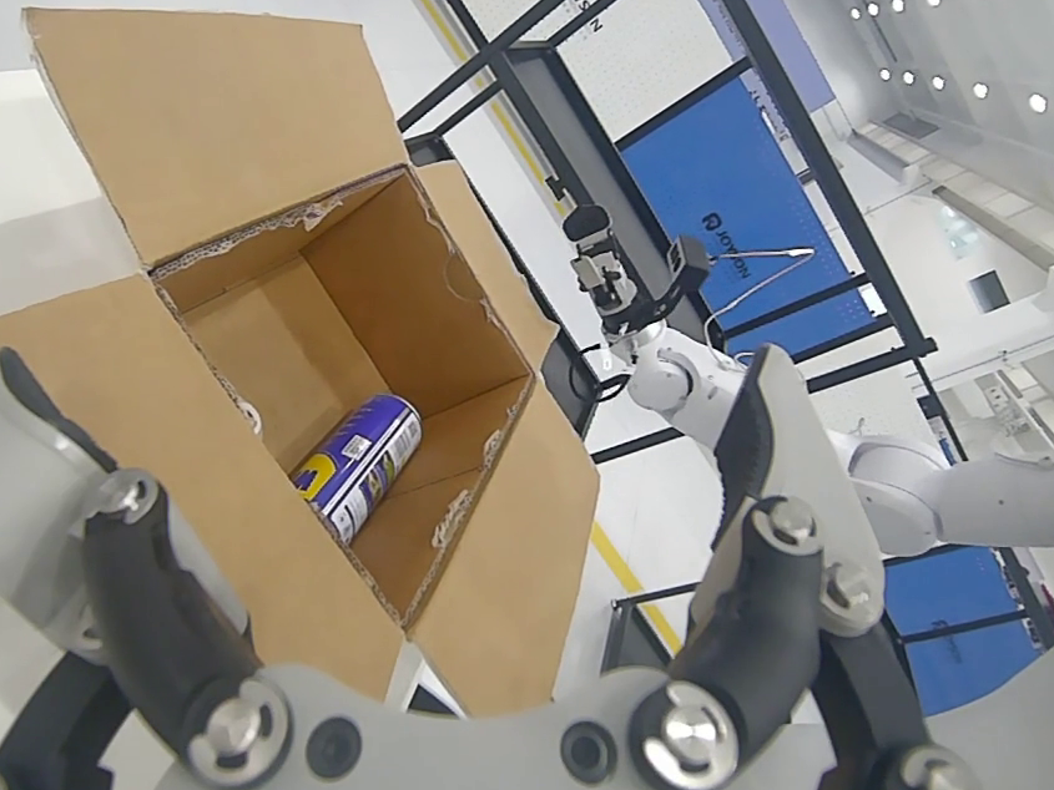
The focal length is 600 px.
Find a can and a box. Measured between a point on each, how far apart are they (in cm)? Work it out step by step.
Can: pixel (357, 465), depth ~ 46.2 cm
Box: pixel (238, 156), depth ~ 34.3 cm
Difference in the image plane ~ 21.1 cm
Depth difference = 46.2 - 34.3 = 11.9 cm
Total distance = sqrt(difference in the image plane**2 + depth difference**2) = sqrt(21.1**2 + 11.9**2) = 24.2 cm
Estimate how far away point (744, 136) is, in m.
2.809
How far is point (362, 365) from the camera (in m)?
0.612
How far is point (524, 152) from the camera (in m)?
3.225
